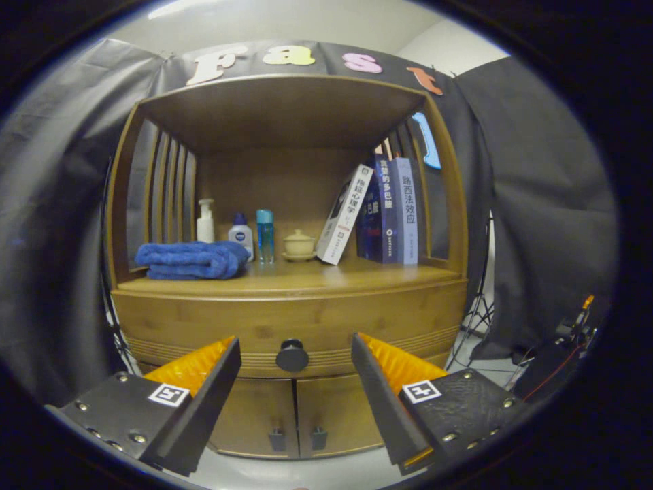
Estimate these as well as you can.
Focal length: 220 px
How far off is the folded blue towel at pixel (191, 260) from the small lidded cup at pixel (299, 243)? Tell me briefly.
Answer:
Somewhere around 25.8cm.
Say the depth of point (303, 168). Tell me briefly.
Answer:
About 61.6cm.
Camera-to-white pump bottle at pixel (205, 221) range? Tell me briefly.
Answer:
Close to 49.0cm.
